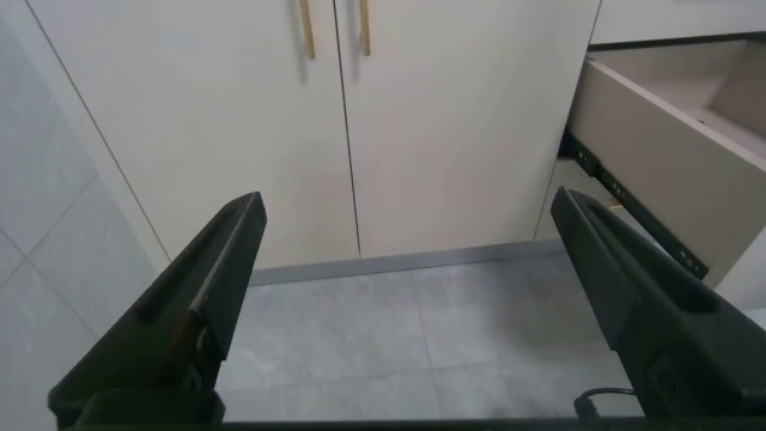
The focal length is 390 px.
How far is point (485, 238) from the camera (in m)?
0.89
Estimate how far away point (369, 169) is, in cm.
71.2
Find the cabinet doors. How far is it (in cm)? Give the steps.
Pixel: (336, 119)
Edge pixels: (103, 138), (343, 114)
Size in pixels = √((343 − 103)² + (138 − 114)²) = 241 px
Actual size ≈ 38.1 cm
Distance from the camera = focal length × actual size ÷ size in pixels = 390 × 38.1 ÷ 241 = 61.7 cm
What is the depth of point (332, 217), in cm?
77.9
